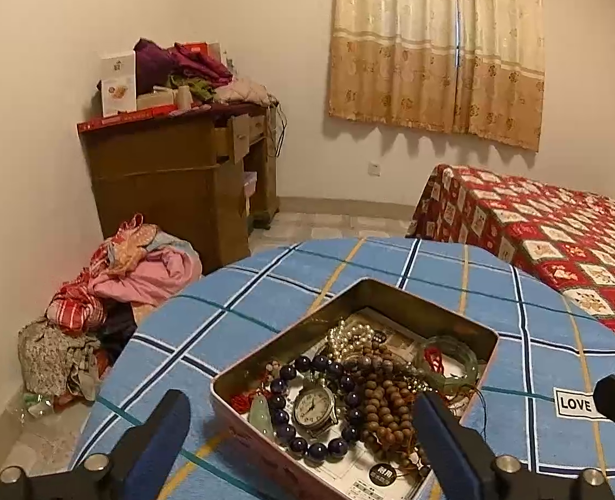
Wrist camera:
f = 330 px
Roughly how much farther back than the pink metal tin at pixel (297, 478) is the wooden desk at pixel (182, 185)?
The wooden desk at pixel (182, 185) is 100.1 centimetres farther back.
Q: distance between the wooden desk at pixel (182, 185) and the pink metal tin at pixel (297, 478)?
I'd say 115.8 centimetres.
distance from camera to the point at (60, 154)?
It's roughly 94.7 centimetres from the lens.
